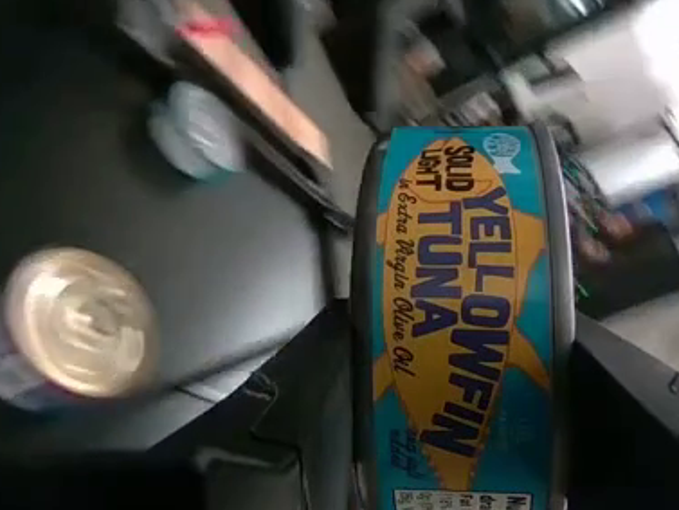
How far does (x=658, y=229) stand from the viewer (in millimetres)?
4408

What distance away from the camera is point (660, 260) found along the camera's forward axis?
14.534 feet

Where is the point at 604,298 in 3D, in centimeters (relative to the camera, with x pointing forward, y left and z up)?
(448.5, -211.1, -34.6)

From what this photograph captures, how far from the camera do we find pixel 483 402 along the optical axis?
88mm

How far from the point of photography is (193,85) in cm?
56.0

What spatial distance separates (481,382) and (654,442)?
3.0 cm

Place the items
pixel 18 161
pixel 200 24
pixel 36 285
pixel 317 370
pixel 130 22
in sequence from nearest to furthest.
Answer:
1. pixel 317 370
2. pixel 36 285
3. pixel 18 161
4. pixel 130 22
5. pixel 200 24

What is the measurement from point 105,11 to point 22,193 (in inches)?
8.30

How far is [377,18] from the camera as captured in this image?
0.888ft

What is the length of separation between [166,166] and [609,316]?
4638 mm

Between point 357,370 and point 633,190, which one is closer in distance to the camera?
point 357,370

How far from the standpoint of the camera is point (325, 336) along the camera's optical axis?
3.48 inches

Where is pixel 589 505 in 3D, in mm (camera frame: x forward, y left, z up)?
(77, -34, -34)

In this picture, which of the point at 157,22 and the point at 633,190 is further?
the point at 633,190

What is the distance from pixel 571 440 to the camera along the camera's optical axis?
8.3 centimetres

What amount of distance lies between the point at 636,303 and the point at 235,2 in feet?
16.018

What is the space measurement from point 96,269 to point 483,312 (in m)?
0.319

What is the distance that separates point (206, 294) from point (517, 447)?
44.5 cm

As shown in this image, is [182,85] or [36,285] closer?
[36,285]

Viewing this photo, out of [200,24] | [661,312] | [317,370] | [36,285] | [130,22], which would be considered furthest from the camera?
[661,312]

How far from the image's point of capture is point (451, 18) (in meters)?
0.320

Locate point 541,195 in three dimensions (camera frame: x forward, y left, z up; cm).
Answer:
(9.1, -3.2, 1.0)

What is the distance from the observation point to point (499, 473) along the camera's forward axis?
0.091 m
